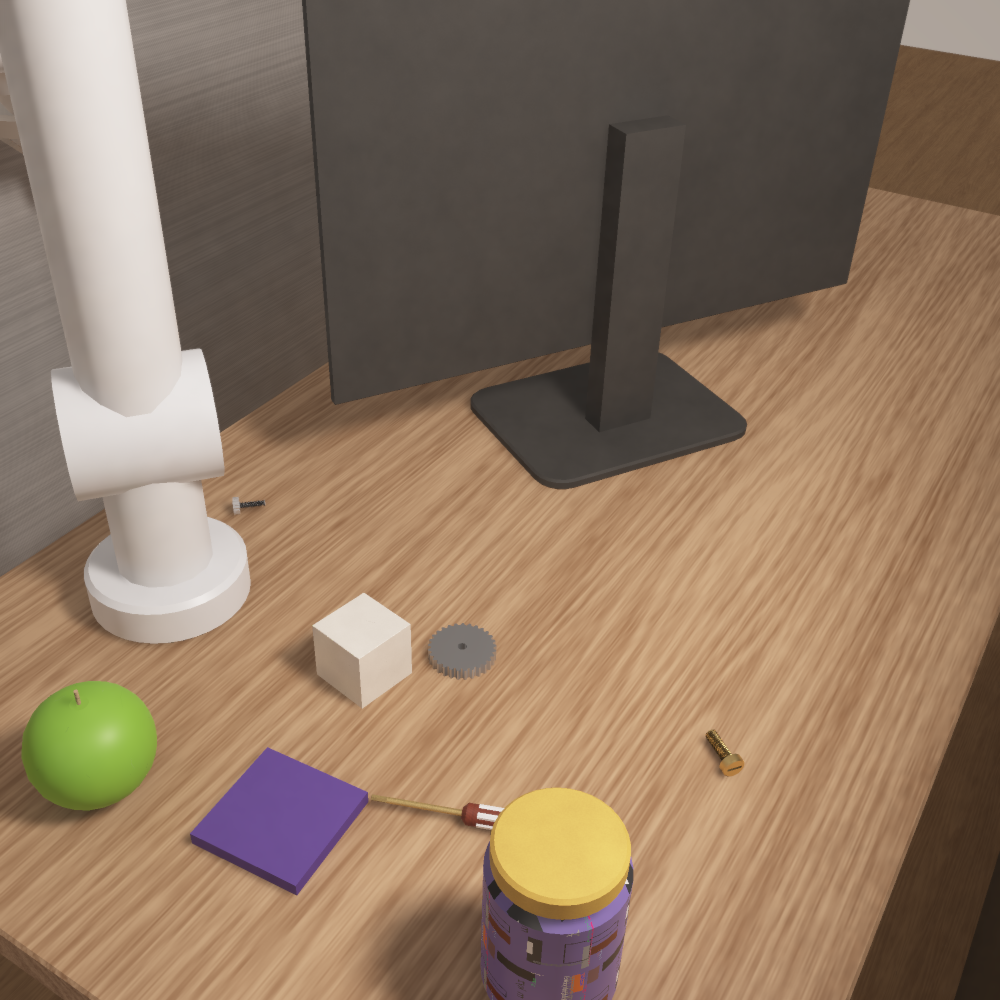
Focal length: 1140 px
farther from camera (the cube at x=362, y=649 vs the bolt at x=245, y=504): bolt
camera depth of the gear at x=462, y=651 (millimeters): 797
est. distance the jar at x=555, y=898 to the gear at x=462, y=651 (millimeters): 292
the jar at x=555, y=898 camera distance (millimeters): 520
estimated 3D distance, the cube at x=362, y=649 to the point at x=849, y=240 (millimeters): 641
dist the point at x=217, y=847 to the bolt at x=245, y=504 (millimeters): 336
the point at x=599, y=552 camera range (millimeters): 903
